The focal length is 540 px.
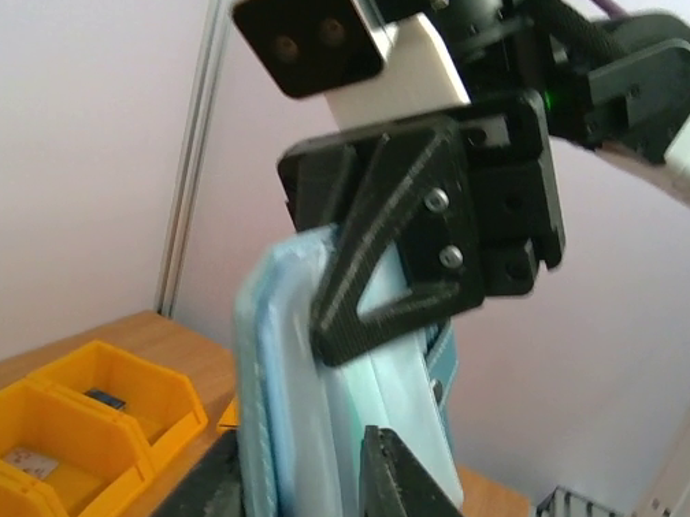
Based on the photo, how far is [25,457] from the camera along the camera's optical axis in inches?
21.56

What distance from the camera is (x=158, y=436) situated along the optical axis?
636mm

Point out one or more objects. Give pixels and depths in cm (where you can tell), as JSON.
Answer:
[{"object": "bins", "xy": [49, 443], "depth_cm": 56.0}, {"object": "panels", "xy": [296, 408]}]

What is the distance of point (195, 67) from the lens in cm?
86.1

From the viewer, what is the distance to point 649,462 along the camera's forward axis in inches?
29.30

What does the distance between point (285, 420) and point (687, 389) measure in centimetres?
78.2

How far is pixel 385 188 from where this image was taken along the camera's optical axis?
0.163 metres

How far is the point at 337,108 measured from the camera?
8.29 inches

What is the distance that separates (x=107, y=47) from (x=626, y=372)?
0.814m

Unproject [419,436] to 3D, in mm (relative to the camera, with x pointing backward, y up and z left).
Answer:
(-181, -60, -25)

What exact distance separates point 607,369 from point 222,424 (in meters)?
0.515

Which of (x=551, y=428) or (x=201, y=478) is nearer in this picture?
(x=201, y=478)

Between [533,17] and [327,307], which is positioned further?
[533,17]

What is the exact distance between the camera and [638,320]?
716 mm

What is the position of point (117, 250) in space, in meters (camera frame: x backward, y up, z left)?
(-0.839, 0.012, 0.368)

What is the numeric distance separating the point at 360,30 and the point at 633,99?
14.7 cm

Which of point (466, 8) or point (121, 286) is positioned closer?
point (466, 8)

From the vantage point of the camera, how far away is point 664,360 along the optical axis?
71.5 centimetres
